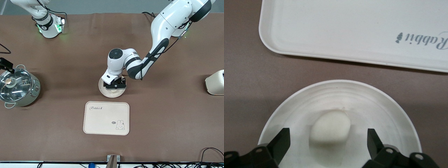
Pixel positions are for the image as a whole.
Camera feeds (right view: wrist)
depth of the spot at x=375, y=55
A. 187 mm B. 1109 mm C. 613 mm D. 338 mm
A
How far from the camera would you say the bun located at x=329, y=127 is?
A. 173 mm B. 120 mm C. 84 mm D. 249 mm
A
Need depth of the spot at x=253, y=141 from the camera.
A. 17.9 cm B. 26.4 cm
A
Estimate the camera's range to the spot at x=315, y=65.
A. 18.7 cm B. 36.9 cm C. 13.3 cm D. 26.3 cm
A
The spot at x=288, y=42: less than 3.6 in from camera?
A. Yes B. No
B
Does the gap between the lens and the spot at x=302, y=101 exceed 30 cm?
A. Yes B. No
B
